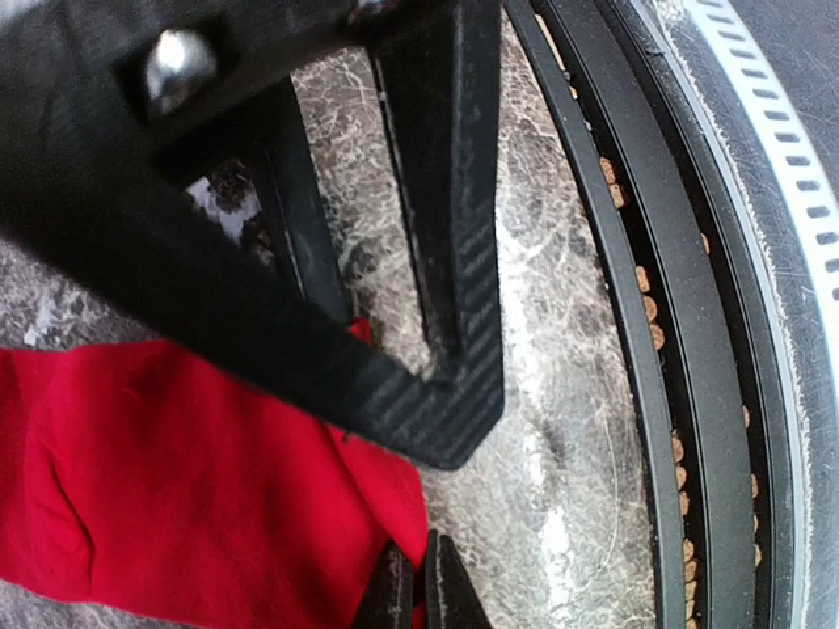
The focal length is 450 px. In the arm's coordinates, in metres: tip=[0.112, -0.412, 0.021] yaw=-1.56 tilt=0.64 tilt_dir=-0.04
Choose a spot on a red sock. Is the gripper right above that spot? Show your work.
Red sock: pixel (173, 494)
Where the gripper would land: (416, 539)
Error right in the image: about -0.062 m
Error up in the image: about 0.009 m
Image right, in the arm's axes = (cos(yaw), sin(yaw)) = (cos(-1.56), sin(-1.56)) = (0.011, -1.000)
Image up, in the arm's axes = (-sin(yaw), cos(yaw)) = (1.000, 0.011)
Move = error right * image right + error up * image up = -0.062 * (0.011, -1.000) + 0.009 * (1.000, 0.011) = (0.008, 0.062) m
Target = tip + move = (0.112, -0.412) + (0.008, 0.062) = (0.120, -0.350) m
Distance to move = sqrt(0.008^2 + 0.062^2) = 0.063 m
Lined up (within 0.02 m)? 0.063 >= 0.02, so no
